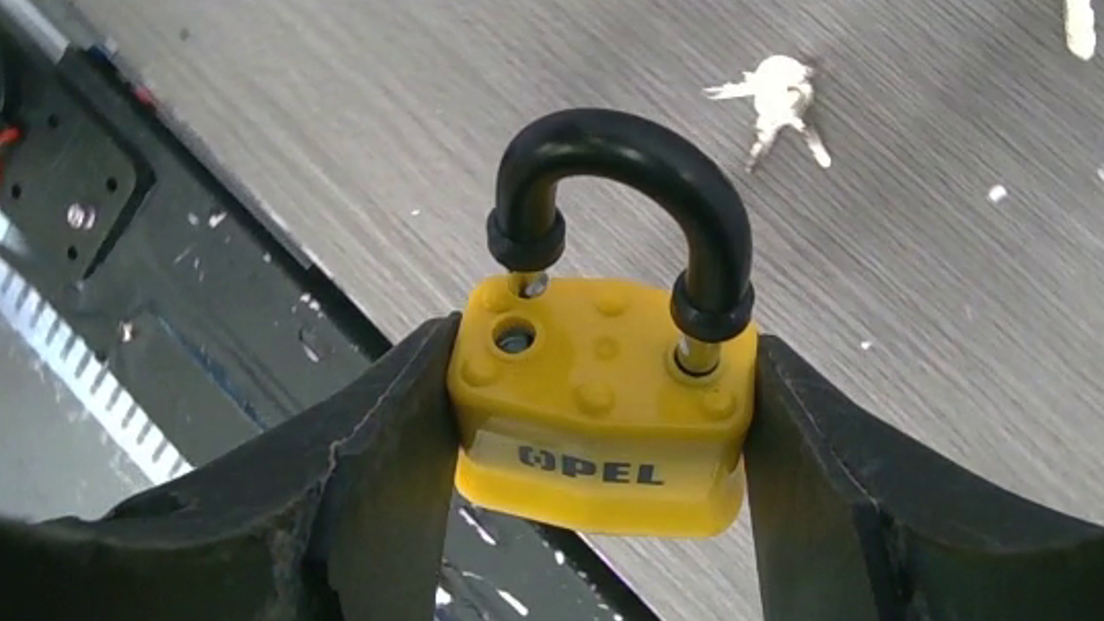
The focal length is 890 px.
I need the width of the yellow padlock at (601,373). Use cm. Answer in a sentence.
That'd be about 4.2 cm.
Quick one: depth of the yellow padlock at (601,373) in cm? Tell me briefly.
12.6 cm.
